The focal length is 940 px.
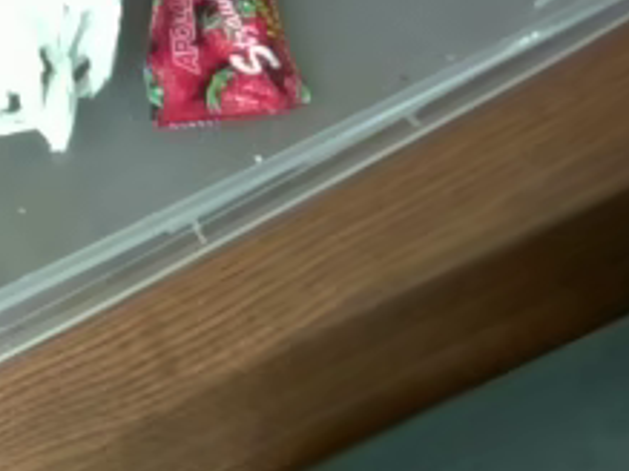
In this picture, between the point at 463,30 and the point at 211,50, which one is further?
the point at 463,30

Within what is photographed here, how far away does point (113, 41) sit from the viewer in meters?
0.311

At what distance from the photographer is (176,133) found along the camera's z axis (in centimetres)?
32.6

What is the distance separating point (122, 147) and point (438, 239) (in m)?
0.115

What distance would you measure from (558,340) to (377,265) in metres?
0.068

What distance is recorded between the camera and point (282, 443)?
32.4 centimetres

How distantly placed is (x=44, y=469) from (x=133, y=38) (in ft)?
0.504

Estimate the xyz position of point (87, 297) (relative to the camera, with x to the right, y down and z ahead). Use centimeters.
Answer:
(-7.8, 2.1, 31.4)

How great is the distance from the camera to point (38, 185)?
1.029ft

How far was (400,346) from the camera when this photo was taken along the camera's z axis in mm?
337

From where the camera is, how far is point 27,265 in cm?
31.0

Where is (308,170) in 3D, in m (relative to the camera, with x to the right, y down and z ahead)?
(-0.003, -0.022, 0.335)

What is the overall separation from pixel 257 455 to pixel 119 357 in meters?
0.058

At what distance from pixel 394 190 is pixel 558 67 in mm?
73

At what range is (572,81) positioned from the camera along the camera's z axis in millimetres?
361

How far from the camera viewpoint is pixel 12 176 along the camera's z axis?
312 mm

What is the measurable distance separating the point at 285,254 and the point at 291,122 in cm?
4.6

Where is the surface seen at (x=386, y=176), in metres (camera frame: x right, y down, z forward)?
(0.023, -0.020, 0.343)

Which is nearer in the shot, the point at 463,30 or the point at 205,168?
the point at 205,168

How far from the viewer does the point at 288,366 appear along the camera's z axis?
1.075 ft
